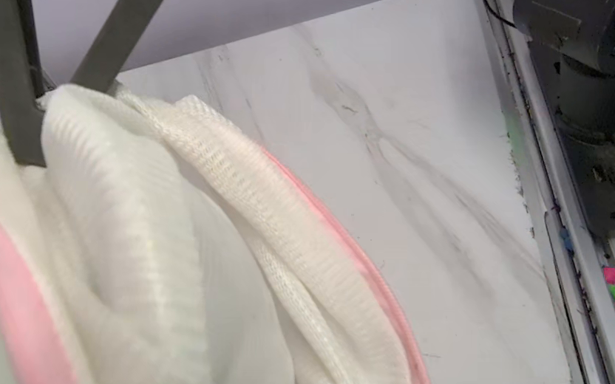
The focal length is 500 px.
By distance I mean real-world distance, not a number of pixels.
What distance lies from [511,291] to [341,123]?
0.722 ft

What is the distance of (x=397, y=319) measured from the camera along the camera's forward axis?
149 millimetres

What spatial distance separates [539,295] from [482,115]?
0.17 metres

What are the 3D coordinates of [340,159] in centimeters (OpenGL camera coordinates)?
(2.8, 3.0, -50.0)

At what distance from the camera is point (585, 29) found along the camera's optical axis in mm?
331

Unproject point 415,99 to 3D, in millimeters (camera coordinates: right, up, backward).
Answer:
(101, 88, -521)

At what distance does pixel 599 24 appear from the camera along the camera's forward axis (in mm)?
322

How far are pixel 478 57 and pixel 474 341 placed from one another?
0.911 ft

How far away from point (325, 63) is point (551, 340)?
14.03 inches

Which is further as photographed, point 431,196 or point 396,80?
point 396,80

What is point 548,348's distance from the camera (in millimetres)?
357

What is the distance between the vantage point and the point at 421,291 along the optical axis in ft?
1.31

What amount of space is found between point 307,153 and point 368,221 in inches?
4.11

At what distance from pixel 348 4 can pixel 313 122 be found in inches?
10.09

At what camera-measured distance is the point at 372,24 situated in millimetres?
617

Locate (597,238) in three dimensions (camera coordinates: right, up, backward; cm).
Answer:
(19.4, -2.8, -39.6)

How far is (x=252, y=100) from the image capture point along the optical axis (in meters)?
0.60

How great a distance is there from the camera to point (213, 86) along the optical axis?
0.64m

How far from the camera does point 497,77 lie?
19.96 inches
